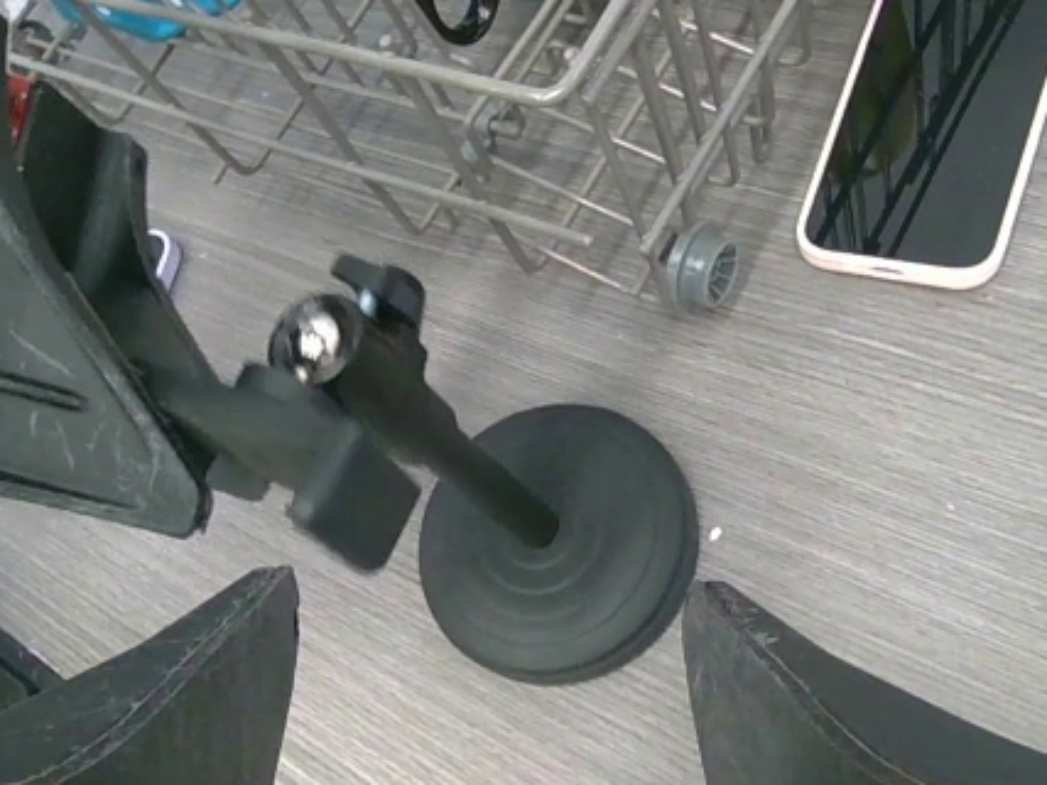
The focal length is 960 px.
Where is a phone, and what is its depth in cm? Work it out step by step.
Pixel: (923, 170)
Edge pixels: (849, 76), (1038, 136)
Apparent span = √((1038 − 849)² + (136 − 76)²) = 198 px
True span ≈ 7.7 cm
Depth = focal length × true span / apparent span = 960 × 7.7 / 198 = 37.3 cm
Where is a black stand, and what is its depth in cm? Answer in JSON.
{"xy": [557, 550], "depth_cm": 36.1}
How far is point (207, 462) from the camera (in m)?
0.220
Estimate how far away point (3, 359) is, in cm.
20.6
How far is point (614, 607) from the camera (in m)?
0.349
